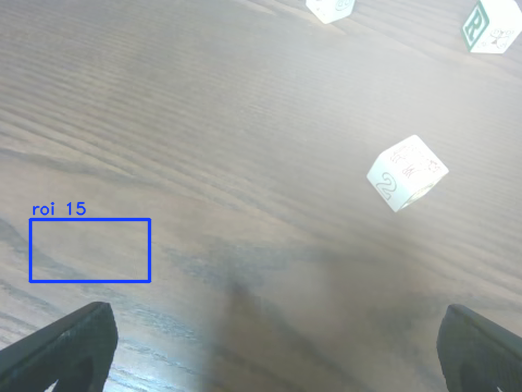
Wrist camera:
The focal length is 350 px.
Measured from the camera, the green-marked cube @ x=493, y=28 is 10.5in away.
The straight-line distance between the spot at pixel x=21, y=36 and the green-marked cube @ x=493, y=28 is 14.3in.
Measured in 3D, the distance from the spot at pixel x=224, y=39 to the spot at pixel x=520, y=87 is 9.4in.
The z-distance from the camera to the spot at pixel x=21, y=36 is 10.7in.
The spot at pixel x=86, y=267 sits 7.8in from the camera.
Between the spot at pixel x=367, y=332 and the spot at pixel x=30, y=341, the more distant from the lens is the spot at pixel x=367, y=332.
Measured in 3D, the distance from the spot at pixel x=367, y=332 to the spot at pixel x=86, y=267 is 6.2in.
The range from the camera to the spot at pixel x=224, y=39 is 11.0in.
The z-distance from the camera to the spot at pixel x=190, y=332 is 7.3in.
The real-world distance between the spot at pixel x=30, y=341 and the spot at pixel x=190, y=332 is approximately 4.8in.
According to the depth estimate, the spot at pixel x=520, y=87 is 10.7in from the camera.
